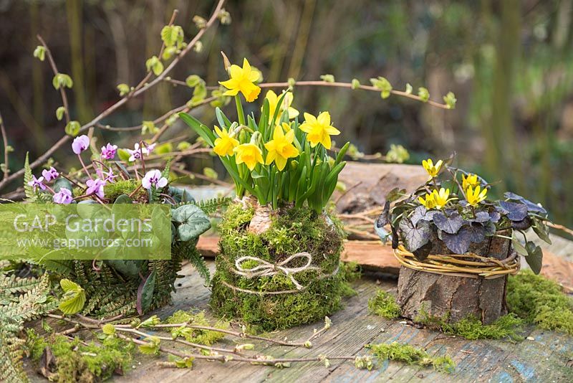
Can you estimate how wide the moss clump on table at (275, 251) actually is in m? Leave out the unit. 0.14
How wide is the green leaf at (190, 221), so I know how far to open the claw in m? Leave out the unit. 0.04
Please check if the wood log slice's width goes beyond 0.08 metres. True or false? true
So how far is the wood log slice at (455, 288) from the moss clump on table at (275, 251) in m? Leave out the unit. 0.21
